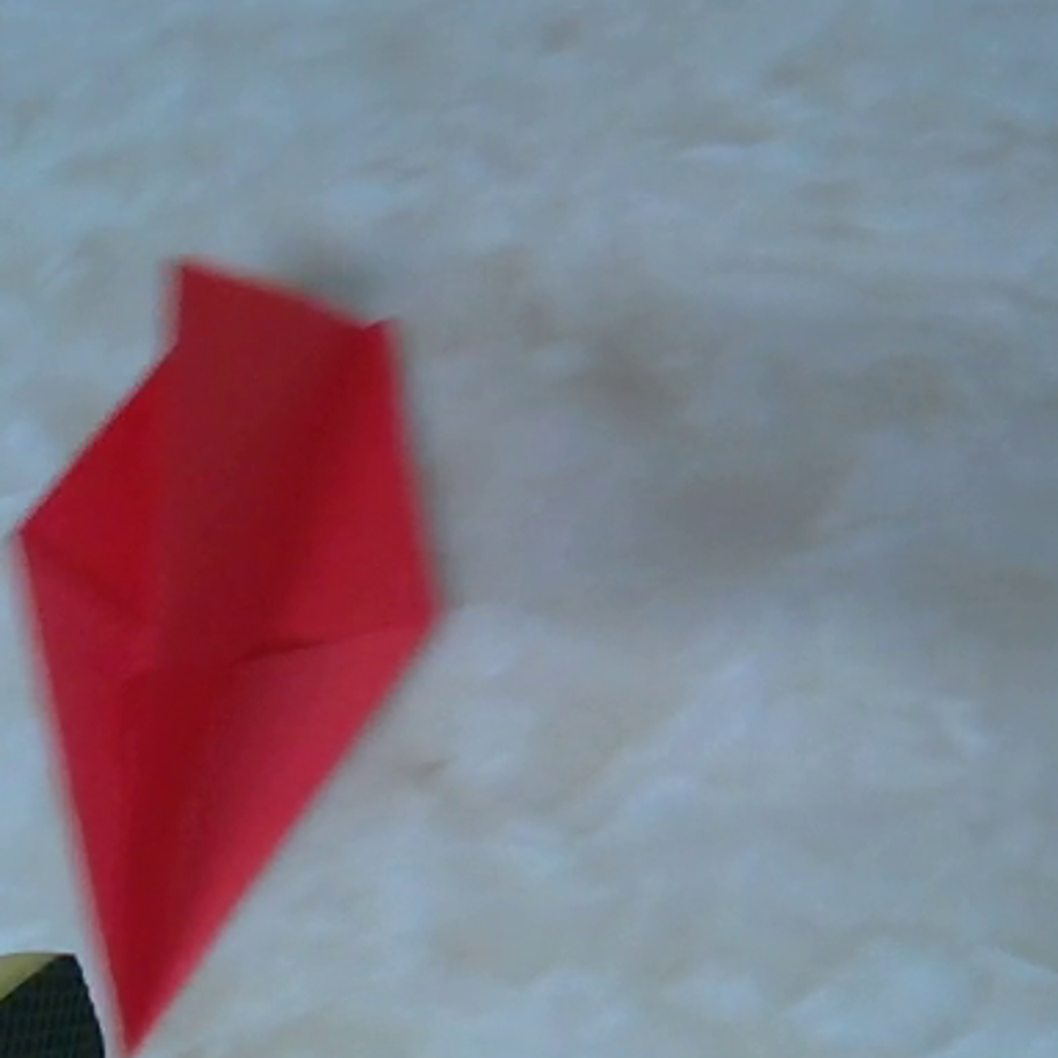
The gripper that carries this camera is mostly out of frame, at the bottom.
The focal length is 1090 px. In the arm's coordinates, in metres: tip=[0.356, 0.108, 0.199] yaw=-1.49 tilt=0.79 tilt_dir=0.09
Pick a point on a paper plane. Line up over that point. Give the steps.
Paper plane: pixel (227, 642)
Going straight down, the gripper lands at: (624, 990)
Offset right in the image ≈ -0.103 m
Offset up in the image ≈ 0.087 m
Image right, in the arm's axes = (cos(yaw), sin(yaw)) = (cos(-1.49), sin(-1.49)) = (0.081, -0.997)
Image up, in the arm's axes = (-sin(yaw), cos(yaw)) = (0.997, 0.081)
Move = offset right × image right + offset up × image up = -0.103 × (0.081, -0.997) + 0.087 × (0.997, 0.081) = (0.078, 0.110) m
Target = tip + move = (0.356, 0.108) + (0.078, 0.110) = (0.434, 0.218) m
Length of the move = √(0.078² + 0.110²) = 0.135 m
Lined up before the move (within 0.02 m)? 0.135 ≥ 0.02, so no
